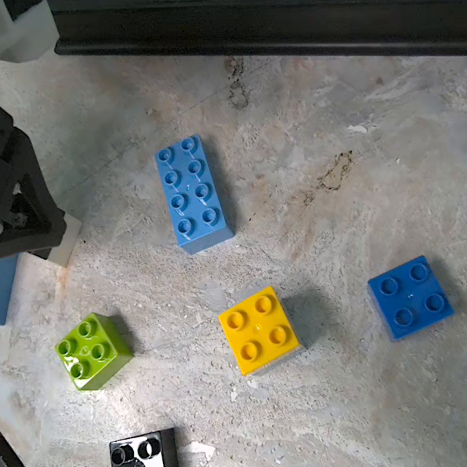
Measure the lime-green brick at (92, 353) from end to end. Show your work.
Real span ~ 3.4 cm
Edge pixels: (72, 330), (113, 375)
Apparent span = sqrt((113 - 72)**2 + (375 - 330)**2) = 61 px
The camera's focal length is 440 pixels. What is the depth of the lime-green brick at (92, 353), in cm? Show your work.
Depth = focal length * real span / apparent span = 440 * 3.4 / 61 = 24.5 cm
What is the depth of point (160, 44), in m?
0.31
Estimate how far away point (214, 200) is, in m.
0.26
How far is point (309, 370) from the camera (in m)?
0.24
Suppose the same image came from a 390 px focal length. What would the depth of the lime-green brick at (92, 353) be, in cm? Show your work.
Depth = focal length * real span / apparent span = 390 * 3.4 / 61 = 21.7 cm
